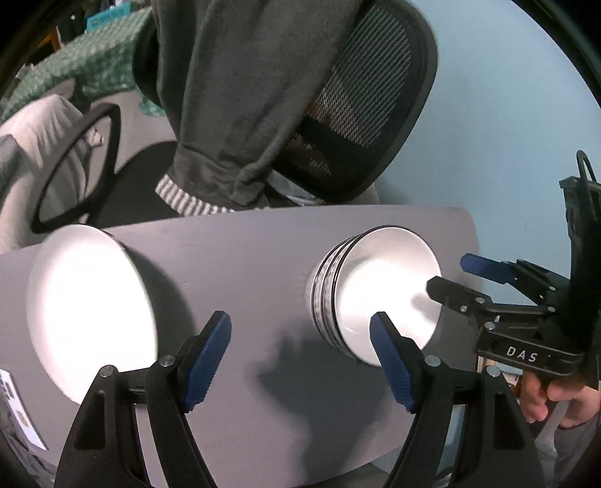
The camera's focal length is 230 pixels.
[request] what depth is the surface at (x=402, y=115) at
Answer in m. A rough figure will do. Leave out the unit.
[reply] 0.21
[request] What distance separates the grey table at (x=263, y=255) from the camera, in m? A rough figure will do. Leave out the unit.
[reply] 0.23
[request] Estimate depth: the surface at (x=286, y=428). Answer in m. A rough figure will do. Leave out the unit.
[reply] 0.21
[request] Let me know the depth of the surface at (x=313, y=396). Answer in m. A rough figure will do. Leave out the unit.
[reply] 0.23
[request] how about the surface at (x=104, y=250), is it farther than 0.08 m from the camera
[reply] yes
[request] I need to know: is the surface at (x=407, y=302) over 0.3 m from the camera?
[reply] no
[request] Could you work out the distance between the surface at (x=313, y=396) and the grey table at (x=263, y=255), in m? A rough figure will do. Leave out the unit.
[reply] 0.17
